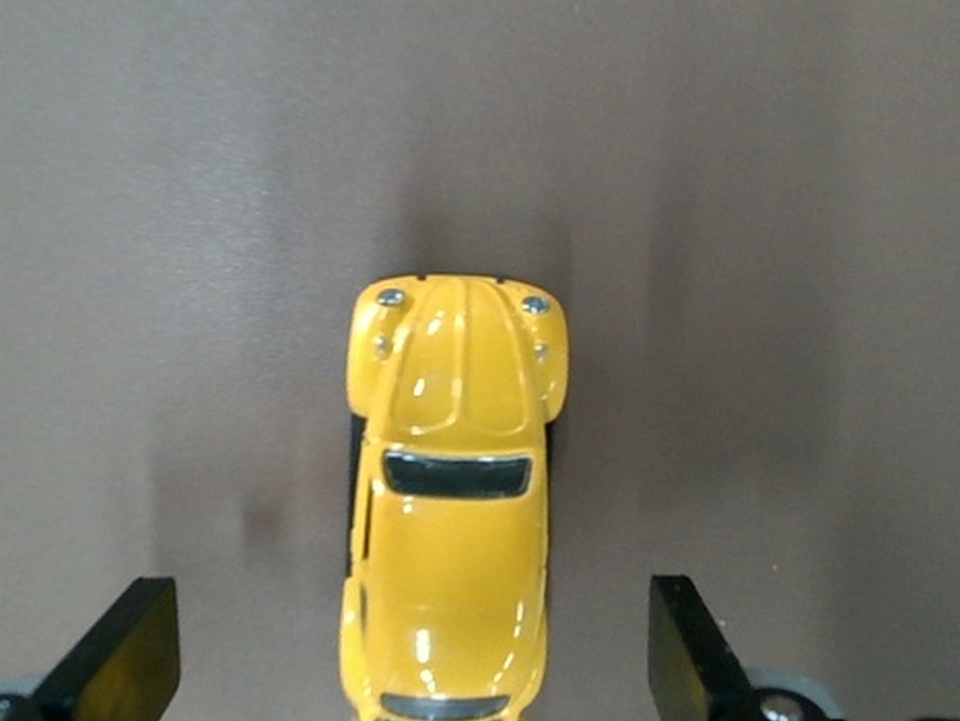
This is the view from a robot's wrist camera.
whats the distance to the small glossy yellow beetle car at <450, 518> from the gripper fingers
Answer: The gap is 2.0 centimeters.
